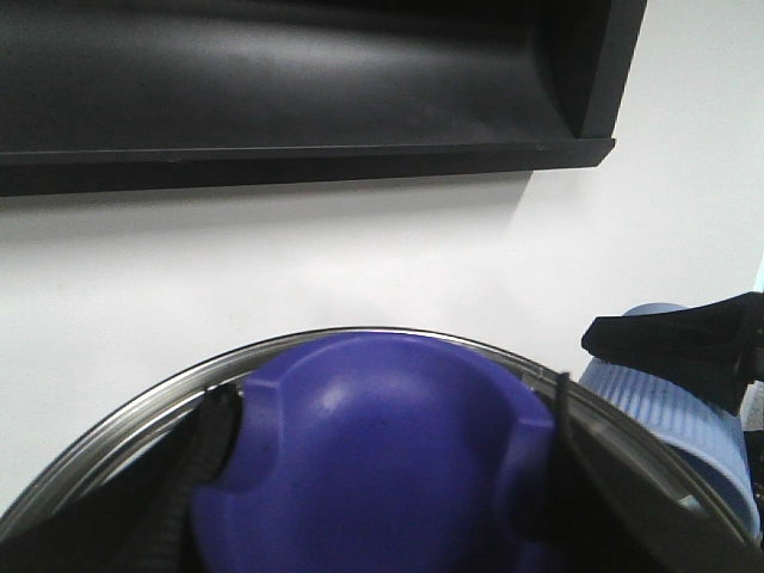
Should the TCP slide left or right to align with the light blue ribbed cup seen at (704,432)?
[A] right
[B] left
A

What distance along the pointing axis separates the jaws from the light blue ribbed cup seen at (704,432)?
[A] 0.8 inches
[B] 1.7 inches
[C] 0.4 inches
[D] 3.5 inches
D

